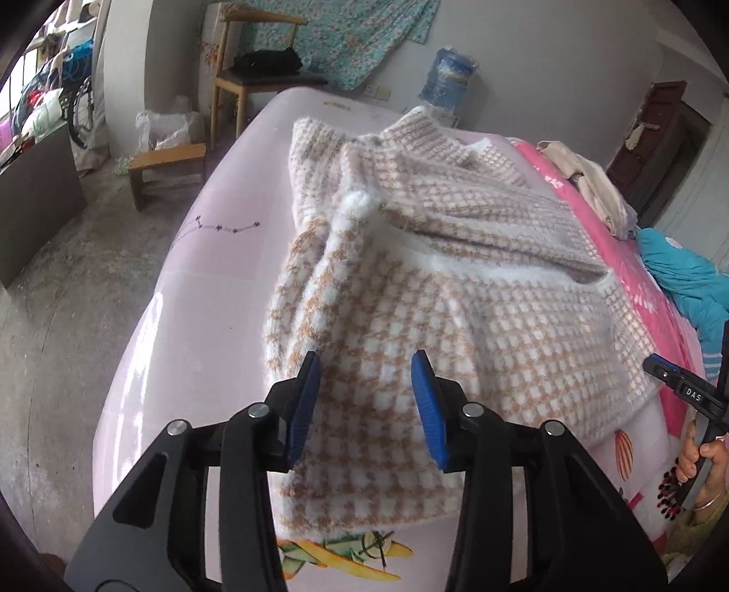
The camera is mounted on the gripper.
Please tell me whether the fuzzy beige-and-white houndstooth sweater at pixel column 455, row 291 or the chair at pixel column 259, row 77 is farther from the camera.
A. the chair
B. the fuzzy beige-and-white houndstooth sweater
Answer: A.
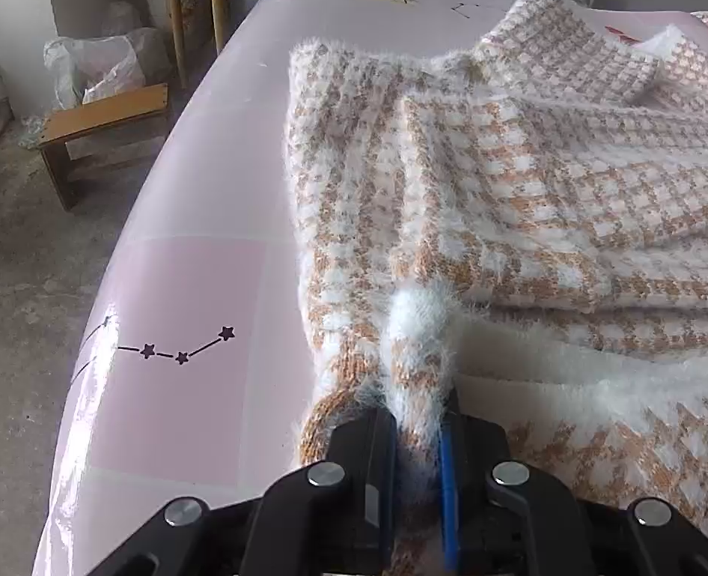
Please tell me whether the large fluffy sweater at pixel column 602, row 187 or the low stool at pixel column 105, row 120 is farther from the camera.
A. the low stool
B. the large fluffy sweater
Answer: A.
